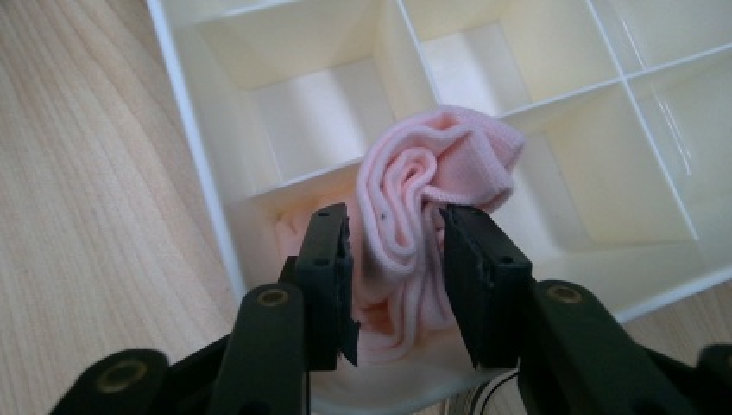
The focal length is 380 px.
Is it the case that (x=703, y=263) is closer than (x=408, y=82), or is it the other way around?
(x=703, y=263)

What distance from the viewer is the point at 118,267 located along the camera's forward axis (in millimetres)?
150

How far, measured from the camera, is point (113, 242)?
0.15 m

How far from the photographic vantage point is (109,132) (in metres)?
0.16

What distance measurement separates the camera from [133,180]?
0.15 m

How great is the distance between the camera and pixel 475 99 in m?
0.17

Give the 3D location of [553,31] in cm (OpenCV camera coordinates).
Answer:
(7.3, -6.8, 14.4)

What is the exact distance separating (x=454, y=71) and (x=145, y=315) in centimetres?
16.6

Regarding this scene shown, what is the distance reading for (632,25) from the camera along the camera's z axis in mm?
174

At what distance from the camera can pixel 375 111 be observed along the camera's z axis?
0.17 meters

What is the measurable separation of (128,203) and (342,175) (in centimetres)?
9.8

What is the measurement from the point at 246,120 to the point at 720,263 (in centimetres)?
15.7

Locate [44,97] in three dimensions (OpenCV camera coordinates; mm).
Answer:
(-136, -46, 157)

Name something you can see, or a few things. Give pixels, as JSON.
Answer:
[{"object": "rolled pink cloth", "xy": [423, 185]}]

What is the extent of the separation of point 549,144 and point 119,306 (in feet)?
0.63

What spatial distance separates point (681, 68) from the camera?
135mm

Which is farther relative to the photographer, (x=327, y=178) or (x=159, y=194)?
(x=159, y=194)
